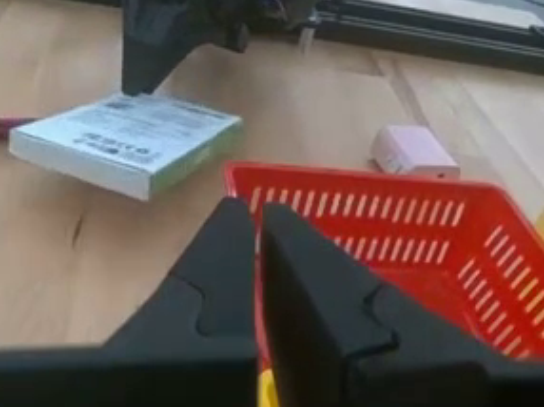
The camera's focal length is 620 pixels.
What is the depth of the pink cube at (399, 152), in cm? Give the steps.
Physical size ≈ 4.8 cm
Opposite edges: (373, 152), (447, 152)
Size in pixels = 447 - 373 = 74 px
Distance from the camera = focal length * physical size / size in pixels = 620 * 4.8 / 74 = 40.2 cm
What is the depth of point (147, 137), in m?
0.343
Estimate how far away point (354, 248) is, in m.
0.328
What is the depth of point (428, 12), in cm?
66.3
